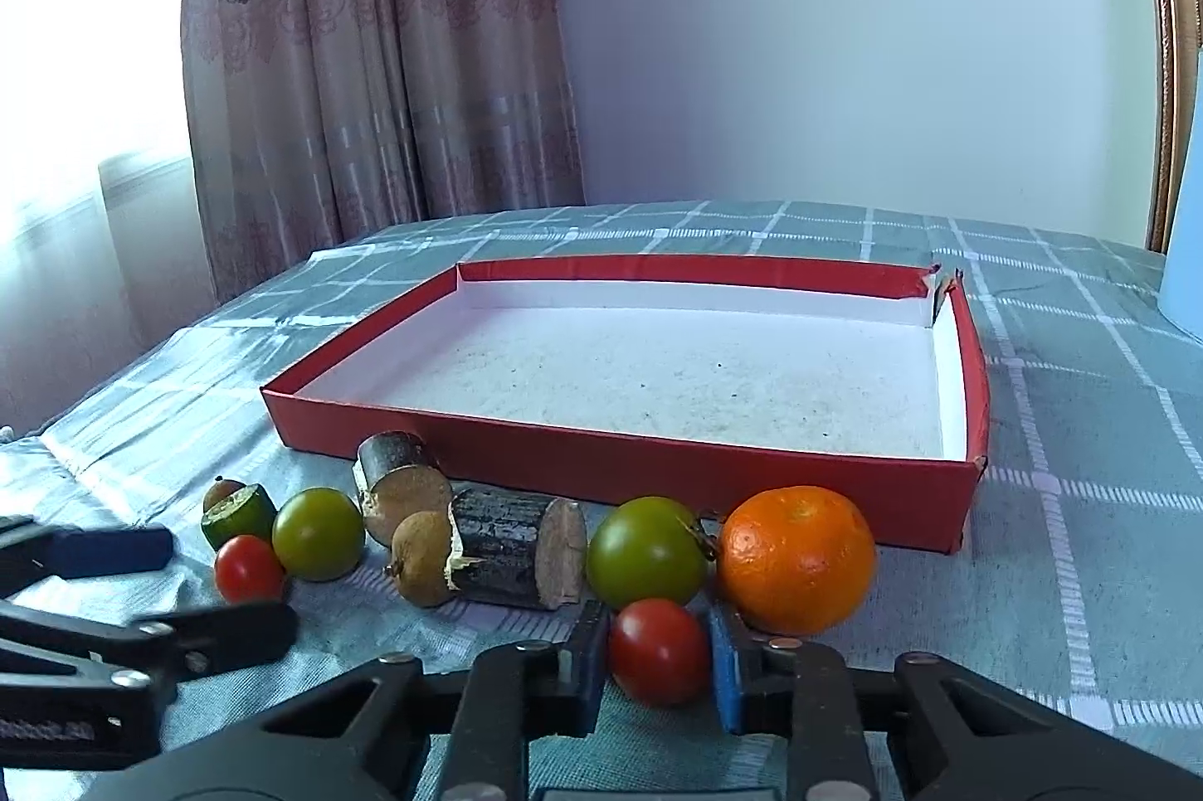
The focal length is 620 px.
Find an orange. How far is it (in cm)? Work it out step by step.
Pixel: (795, 550)
Edges: (718, 560), (874, 560)
Size in the image = 874 - 718 = 156 px
Physical size ≈ 4.3 cm
Depth = focal length * physical size / size in the image = 620 * 4.3 / 156 = 17.1 cm
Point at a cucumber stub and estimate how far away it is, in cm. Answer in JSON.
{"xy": [246, 512], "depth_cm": 19.7}
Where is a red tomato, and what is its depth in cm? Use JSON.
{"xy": [656, 639], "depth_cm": 14.2}
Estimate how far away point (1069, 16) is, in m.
0.632
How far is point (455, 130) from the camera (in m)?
1.029
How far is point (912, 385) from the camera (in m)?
0.274
